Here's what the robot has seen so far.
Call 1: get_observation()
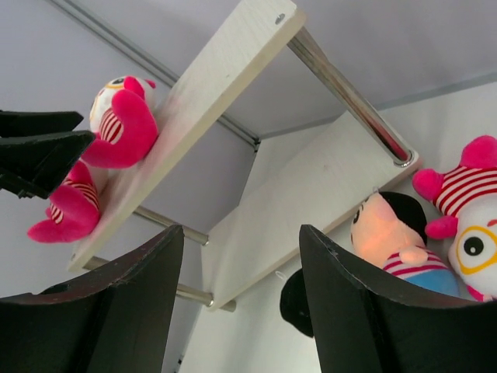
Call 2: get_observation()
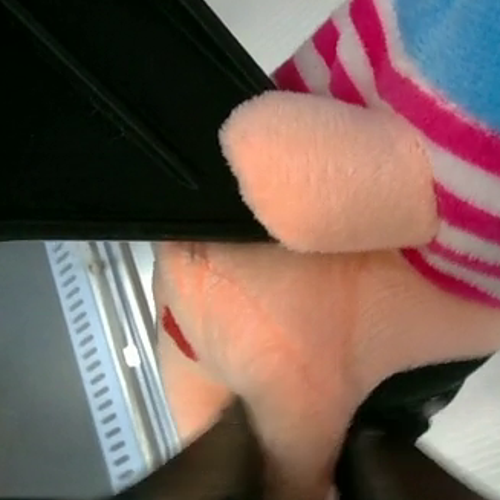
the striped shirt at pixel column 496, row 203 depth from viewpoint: 0.097 metres.
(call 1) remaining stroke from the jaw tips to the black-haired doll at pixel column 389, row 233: 0.123 metres.
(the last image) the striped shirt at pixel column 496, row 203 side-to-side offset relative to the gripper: 0.031 metres right.
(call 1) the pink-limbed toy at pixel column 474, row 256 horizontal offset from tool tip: 0.248 metres right.
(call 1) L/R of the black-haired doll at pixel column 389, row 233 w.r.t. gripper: Right.
